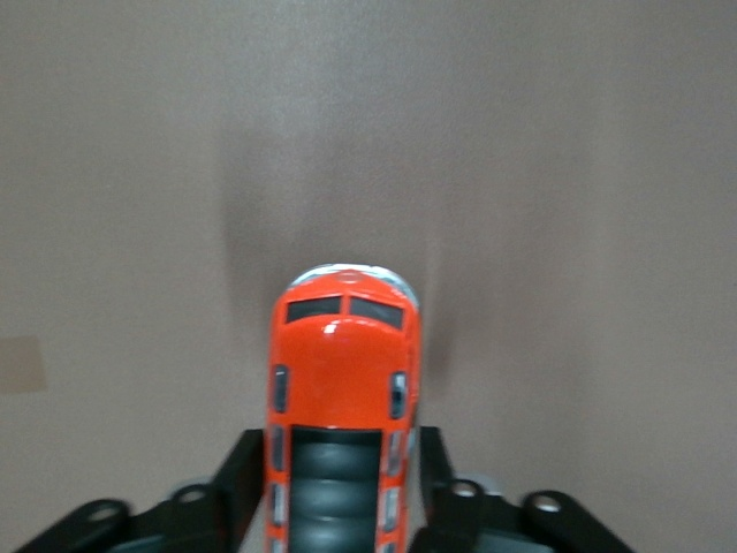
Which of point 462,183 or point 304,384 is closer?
point 304,384

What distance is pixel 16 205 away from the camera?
0.557ft

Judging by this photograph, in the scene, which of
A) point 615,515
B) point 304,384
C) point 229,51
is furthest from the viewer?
point 615,515

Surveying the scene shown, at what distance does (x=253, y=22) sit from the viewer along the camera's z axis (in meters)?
0.16

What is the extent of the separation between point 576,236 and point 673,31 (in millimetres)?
82

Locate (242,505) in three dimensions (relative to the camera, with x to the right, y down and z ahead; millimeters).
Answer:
(-38, 66, 130)

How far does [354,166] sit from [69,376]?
141 mm

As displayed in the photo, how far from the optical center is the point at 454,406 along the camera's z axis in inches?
7.06

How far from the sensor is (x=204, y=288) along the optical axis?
0.570 feet

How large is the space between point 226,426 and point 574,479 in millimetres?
144

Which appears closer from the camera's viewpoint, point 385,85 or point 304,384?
point 304,384

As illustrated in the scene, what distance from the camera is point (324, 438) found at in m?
0.13

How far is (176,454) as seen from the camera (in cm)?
18.1

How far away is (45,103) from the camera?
6.52 inches

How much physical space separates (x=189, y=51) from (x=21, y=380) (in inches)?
5.73

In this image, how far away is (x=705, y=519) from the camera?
18.5 centimetres

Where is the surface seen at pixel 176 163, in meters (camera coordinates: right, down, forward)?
(-0.074, -0.045, 0.168)

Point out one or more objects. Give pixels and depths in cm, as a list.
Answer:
- bus [344,357]: 13.1 cm
